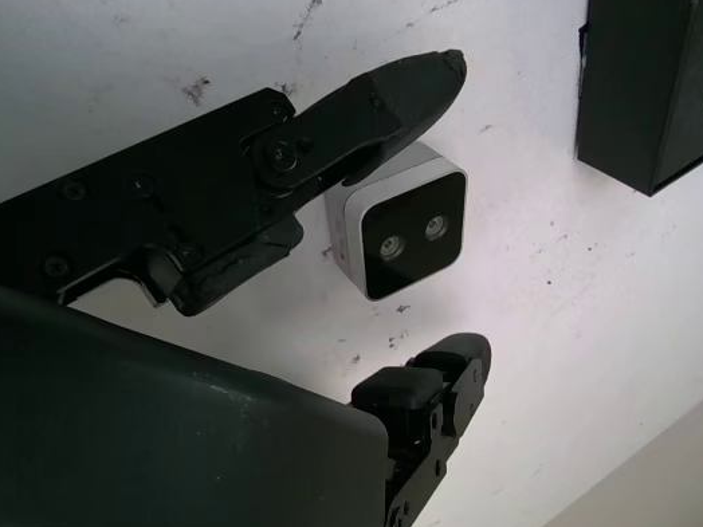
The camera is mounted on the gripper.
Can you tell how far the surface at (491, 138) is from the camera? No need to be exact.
20 cm
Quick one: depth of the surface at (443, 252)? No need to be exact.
19 cm
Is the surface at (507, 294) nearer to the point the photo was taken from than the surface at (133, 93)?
no
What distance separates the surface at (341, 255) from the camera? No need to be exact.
18 cm
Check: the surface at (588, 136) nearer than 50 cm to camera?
yes
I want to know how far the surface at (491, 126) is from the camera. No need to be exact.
20 cm
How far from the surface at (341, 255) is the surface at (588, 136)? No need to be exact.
11 cm
